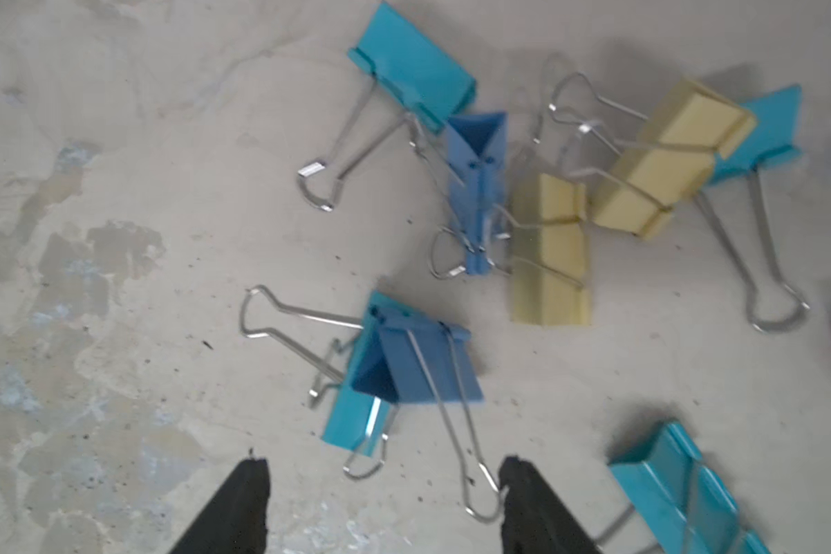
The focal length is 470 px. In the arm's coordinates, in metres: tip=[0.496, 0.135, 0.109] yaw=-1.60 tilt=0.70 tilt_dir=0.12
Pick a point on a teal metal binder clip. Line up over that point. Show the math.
Teal metal binder clip: pixel (768, 148)
Going straight down, the gripper lands at: (416, 421)
Offset right in the picture ≈ 0.132 m
Offset up in the picture ≈ 0.095 m
Picture right, in the arm's axes = (cos(yaw), sin(yaw)) = (cos(-1.60), sin(-1.60)) = (-0.029, -1.000)
Picture up, in the arm's axes = (-sin(yaw), cos(yaw)) = (1.000, -0.029)
Move = offset right × picture right + offset up × picture up = 0.132 × (-0.029, -1.000) + 0.095 × (1.000, -0.029) = (0.091, -0.135) m
New position = tip + move = (0.496, 0.135) + (0.091, -0.135) = (0.587, 0.000) m
Distance to move = √(0.091² + (-0.135)²) = 0.163 m
Lined up before the move (within 0.02 m)? 0.163 ≥ 0.02, so no
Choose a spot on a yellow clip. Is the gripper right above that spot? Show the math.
Yellow clip: pixel (694, 119)
Going straight down, the gripper lands at: (416, 421)
Offset right in the picture ≈ 0.091 m
Offset up in the picture ≈ 0.093 m
Picture right, in the arm's axes = (cos(yaw), sin(yaw)) = (cos(-1.60), sin(-1.60)) = (-0.029, -1.000)
Picture up, in the arm's axes = (-sin(yaw), cos(yaw)) = (1.000, -0.029)
Move = offset right × picture right + offset up × picture up = 0.091 × (-0.029, -1.000) + 0.093 × (1.000, -0.029) = (0.090, -0.094) m
New position = tip + move = (0.496, 0.135) + (0.090, -0.094) = (0.586, 0.041) m
Distance to move = √(0.090² + (-0.094)²) = 0.130 m
Lined up (within 0.02 m)? 0.130 ≥ 0.02, so no
